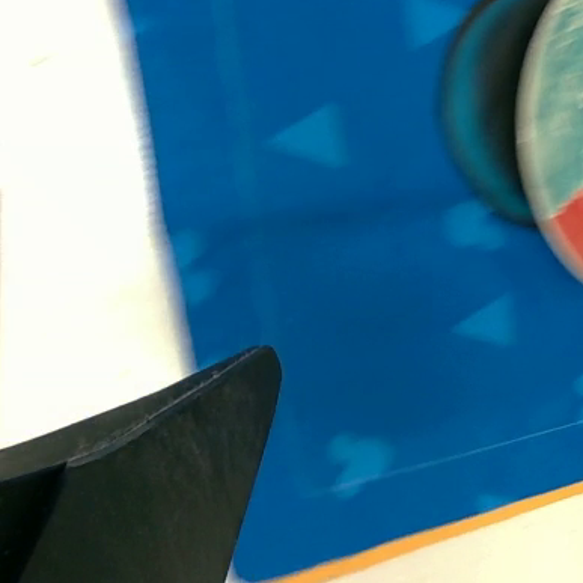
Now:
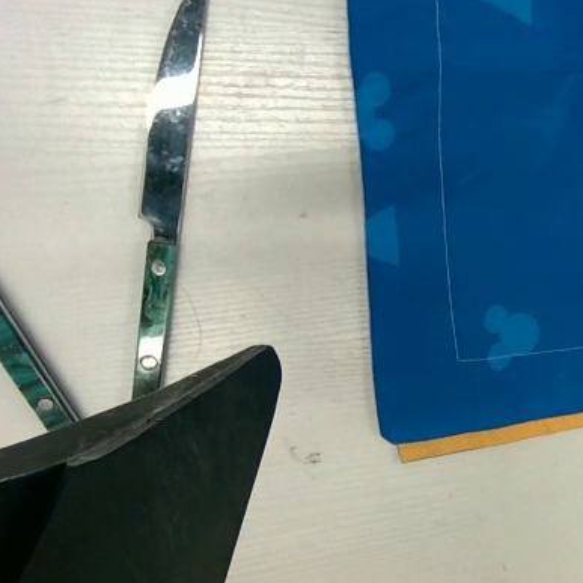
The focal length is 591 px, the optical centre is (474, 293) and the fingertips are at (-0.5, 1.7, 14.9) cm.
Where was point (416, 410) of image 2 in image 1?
[272, 546]
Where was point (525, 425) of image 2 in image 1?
[384, 546]
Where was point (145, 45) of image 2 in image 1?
out of view
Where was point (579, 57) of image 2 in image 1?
[396, 192]
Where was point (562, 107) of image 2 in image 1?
[384, 240]
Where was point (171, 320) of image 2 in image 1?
out of view
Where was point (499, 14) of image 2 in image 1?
[309, 161]
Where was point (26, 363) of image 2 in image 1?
out of view
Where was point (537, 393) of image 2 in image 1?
[393, 514]
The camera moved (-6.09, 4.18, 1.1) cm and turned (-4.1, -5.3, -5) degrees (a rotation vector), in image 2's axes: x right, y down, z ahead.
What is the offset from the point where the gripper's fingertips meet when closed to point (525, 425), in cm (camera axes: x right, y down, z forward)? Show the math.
Match in image 1: (384, 546)
Lens distortion: small
With the camera's turn undone = (384, 546) rotated by (4.1, 5.3, 5) degrees = (422, 489)
Parallax in x = 422 - 525 = -103 px
Pixels from centre = 422 - 474 = -52 px
Depth = (focal length * move right - pixels from centre * move ahead) / parallax = (591 * (-6.09) - (-52) * 1.1) / (-103) = (-3599.19 - (-57.2)) / (-103) = -3541.99 / (-103) = 34.4 cm
Right of the camera = (x - centre x) * depth / focal length = (525 - 474) * 34.4 / 591 = 3.0 cm
Down from the camera = (y - centre y) * depth / focal length = (425 - 293) * 34.4 / 591 = 7.7 cm
From the fingertips = (right, down, depth) - fingertips = (3.0, 7.7, 34.4) - (-0.5, 1.7, 14.9) = (3.5, 6.0, 19.5) cm
Between the fingers? no
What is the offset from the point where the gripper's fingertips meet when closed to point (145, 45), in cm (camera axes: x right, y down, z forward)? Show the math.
Match in image 1: out of view, so can't triangulate
Depth ≈ 25.1 cm
Right of the camera ≈ -14.2 cm
Down from the camera ≈ -10.7 cm
From the fingertips = (right, down, depth) - fingertips = (-14.2, -10.7, 25.1) - (-0.5, 1.7, 14.9) = (-13.7, -12.4, 10.2) cm
Between the fingers? no
